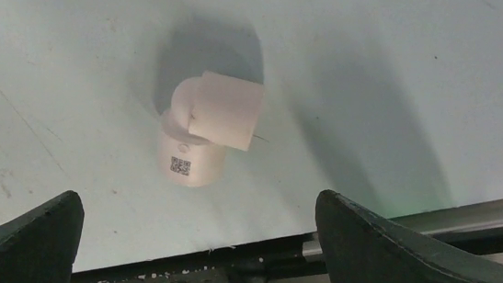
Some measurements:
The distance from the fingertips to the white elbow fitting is 5 centimeters.
